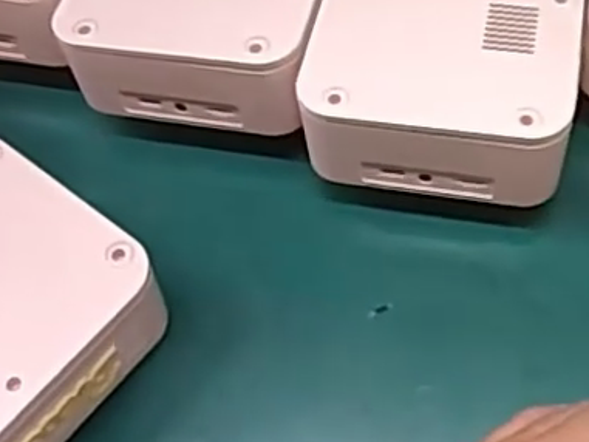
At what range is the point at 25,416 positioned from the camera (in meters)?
0.309

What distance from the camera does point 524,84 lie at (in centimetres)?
31.9

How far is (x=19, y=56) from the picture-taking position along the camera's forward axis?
402 millimetres

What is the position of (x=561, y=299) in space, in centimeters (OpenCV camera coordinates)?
(10.2, 2.9, 35.0)

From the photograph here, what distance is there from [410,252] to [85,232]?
12.1 centimetres

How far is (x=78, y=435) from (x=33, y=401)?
43 millimetres

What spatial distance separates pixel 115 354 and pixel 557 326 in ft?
0.525

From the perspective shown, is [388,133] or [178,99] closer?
[388,133]

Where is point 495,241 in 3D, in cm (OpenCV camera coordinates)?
(7.9, 0.8, 36.2)

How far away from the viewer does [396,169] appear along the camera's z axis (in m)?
0.342

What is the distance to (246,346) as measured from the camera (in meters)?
0.354

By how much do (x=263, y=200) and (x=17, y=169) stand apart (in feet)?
0.303

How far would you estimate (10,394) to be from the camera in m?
0.308

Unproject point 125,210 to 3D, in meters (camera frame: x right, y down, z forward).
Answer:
(-0.065, -0.005, 0.375)

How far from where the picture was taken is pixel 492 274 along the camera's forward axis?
1.166 ft

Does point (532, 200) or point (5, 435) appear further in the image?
point (532, 200)

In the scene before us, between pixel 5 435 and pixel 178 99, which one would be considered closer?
pixel 5 435

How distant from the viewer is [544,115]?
31.0 cm

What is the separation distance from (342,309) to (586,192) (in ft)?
0.357

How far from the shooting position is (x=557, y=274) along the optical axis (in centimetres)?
35.4

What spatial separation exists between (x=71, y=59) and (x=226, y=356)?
0.420 feet
